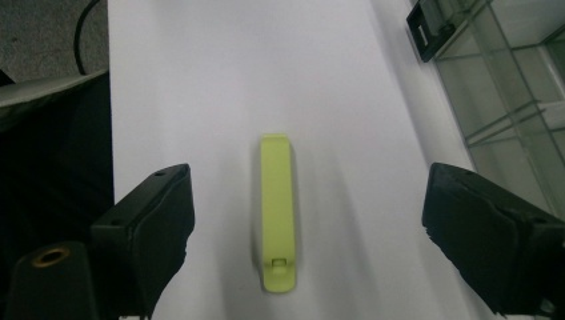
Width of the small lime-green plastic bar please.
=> 1.2 centimeters
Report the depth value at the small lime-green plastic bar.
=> 11.3 centimeters
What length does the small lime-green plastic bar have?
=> 6.6 centimeters
